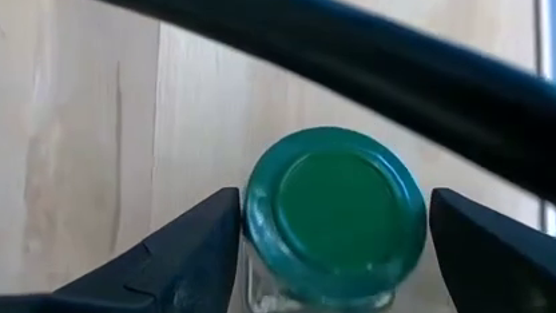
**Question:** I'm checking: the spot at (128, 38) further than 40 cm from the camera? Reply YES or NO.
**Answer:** NO

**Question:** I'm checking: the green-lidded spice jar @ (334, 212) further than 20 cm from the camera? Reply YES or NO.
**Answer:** NO

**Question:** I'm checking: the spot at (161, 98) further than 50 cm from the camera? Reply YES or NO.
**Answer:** NO

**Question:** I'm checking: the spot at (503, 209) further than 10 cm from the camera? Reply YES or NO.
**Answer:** YES

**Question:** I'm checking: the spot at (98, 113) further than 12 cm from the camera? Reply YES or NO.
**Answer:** YES

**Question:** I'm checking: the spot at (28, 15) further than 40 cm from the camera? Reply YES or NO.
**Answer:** NO

